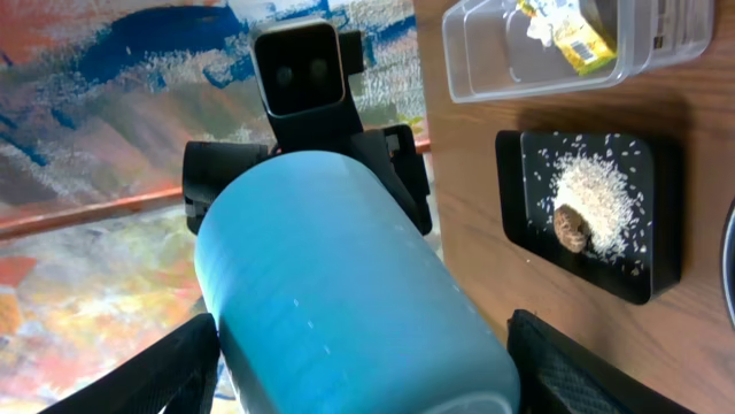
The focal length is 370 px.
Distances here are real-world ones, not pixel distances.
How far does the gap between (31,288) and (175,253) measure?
1.087ft

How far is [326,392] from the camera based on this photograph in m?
0.068

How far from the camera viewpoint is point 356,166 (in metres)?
0.122

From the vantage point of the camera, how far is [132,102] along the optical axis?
0.826 meters

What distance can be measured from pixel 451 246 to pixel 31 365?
3.632 ft

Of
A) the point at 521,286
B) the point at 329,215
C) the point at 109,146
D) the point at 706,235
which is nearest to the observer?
the point at 329,215

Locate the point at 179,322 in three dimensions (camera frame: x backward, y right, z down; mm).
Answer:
(-986, -491, 312)

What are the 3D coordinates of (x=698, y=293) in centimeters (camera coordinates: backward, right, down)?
(-37.0, 33.6, 8.9)

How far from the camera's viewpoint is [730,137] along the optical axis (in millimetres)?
314

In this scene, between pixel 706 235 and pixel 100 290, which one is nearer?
pixel 706 235

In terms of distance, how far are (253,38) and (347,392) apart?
15.8 centimetres

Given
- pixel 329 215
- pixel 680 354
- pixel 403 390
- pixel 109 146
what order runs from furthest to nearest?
1. pixel 109 146
2. pixel 680 354
3. pixel 329 215
4. pixel 403 390

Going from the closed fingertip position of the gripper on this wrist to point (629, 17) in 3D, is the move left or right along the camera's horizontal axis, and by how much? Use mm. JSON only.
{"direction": "right", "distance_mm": 201}

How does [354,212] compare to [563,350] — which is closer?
[563,350]

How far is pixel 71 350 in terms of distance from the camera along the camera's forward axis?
3.083ft

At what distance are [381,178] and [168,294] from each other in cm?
98.6

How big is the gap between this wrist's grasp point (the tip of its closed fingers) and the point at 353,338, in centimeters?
2.4

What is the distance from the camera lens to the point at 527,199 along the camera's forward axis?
60.4 cm

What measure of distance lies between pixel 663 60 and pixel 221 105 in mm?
817

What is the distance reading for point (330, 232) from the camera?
9.3 cm

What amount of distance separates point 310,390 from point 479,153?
72.1cm

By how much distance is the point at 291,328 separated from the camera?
0.079 metres

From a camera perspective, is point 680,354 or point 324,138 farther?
point 680,354

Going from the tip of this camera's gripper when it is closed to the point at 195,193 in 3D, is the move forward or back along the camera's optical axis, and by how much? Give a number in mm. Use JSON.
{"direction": "forward", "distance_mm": 160}

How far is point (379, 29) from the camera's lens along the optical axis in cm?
89.0

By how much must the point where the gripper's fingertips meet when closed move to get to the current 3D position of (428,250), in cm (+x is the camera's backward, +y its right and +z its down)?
(-0.7, 1.8, -2.3)

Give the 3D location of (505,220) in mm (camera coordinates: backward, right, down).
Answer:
(-620, 236, 25)
